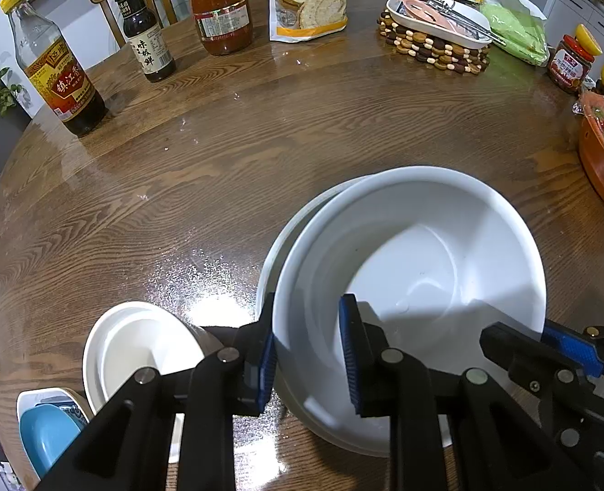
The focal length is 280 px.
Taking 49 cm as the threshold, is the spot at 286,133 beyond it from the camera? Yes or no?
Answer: no
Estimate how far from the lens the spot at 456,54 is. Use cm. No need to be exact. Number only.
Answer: 24
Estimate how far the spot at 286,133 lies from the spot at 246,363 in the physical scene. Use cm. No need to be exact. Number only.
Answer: 20
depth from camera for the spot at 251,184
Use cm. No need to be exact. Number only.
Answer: 21
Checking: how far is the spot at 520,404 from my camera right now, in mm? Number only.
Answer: 132
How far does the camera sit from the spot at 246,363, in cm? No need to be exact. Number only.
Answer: 8
